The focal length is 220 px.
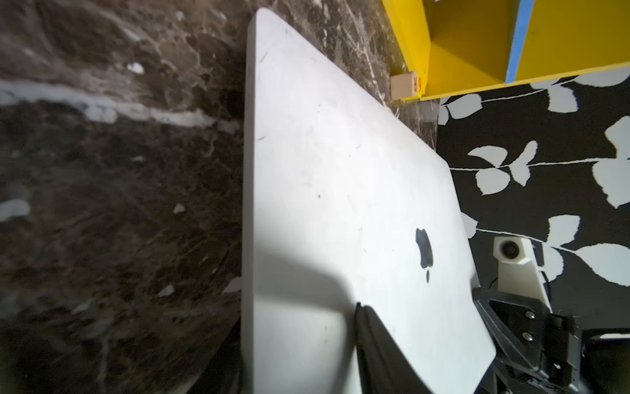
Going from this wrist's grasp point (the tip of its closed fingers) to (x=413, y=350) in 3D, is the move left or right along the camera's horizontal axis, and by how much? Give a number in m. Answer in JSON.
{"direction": "right", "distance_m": 0.058}

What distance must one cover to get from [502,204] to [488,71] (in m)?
0.402

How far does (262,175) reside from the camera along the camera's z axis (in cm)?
7.4

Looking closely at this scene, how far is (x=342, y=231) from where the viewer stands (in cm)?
9.7

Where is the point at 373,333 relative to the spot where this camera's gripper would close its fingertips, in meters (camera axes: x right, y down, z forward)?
(0.022, -0.005, -0.019)

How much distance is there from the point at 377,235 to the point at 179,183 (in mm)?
99

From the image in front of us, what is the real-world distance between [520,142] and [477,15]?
1.314ft

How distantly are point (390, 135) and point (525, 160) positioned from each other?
690 mm

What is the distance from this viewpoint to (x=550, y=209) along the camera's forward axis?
56.1cm

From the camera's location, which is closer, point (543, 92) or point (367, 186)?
point (367, 186)

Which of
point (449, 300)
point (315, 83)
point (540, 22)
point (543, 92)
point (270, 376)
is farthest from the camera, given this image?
point (543, 92)

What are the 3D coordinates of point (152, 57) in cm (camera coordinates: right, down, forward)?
(-6.2, -4.9, 8.7)

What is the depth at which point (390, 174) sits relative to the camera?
150mm

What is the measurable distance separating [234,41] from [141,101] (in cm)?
5.6

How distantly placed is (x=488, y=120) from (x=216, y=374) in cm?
87.0

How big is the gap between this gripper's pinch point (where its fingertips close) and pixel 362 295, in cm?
2.4

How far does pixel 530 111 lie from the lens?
61.6cm

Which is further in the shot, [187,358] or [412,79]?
[412,79]

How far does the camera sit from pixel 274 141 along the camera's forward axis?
81 millimetres

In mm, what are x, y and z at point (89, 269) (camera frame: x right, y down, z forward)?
(-75, 25, 75)

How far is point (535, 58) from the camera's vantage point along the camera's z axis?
0.350 metres

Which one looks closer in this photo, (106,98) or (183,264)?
(106,98)

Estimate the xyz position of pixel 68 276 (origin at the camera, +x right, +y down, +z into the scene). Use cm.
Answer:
(-7.8, 2.6, 7.2)

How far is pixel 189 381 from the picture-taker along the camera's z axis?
0.334 feet

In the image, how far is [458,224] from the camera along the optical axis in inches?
9.71

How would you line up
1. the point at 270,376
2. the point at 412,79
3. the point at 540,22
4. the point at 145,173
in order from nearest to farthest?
the point at 270,376 → the point at 145,173 → the point at 412,79 → the point at 540,22

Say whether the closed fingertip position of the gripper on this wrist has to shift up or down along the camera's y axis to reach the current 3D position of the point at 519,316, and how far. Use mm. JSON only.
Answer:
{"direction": "down", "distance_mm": 71}
